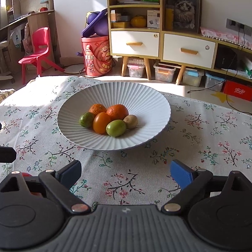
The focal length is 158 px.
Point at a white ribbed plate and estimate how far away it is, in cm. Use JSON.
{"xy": [148, 100], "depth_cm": 32.0}
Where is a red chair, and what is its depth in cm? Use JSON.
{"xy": [39, 49], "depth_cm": 127.3}
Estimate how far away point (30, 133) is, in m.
0.290
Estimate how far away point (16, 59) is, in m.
1.538
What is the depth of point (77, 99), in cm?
32.4
